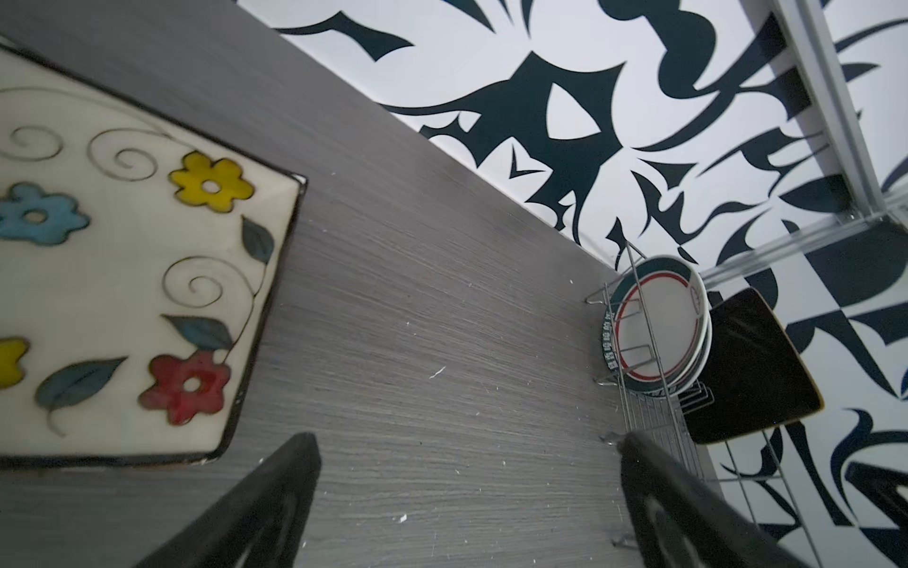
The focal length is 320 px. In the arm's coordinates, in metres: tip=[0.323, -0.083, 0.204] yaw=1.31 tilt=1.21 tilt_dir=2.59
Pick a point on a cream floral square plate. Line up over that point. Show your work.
Cream floral square plate: at (146, 221)
Spot straight below the gripper: (292, 498)
Error right in the picture ~ -0.141 m
Error up in the picture ~ 0.137 m
Picture right, in the arm's axes = (cos(yaw), sin(yaw)) = (cos(1.31), sin(1.31)) = (0.258, 0.966)
Picture up, in the arm's axes = (-sin(yaw), cos(yaw)) = (-0.966, 0.258)
Move = error right * picture right + error up * picture up = -0.141 * (0.258, 0.966) + 0.137 * (-0.966, 0.258) = (-0.169, -0.101) m
Target = tip + move = (0.323, -0.083) + (-0.169, -0.101) = (0.154, -0.184) m
Distance to move = sqrt((-0.169)**2 + (-0.101)**2) = 0.197 m
Lined up before moving (within 0.02 m)? 0.197 >= 0.02, so no
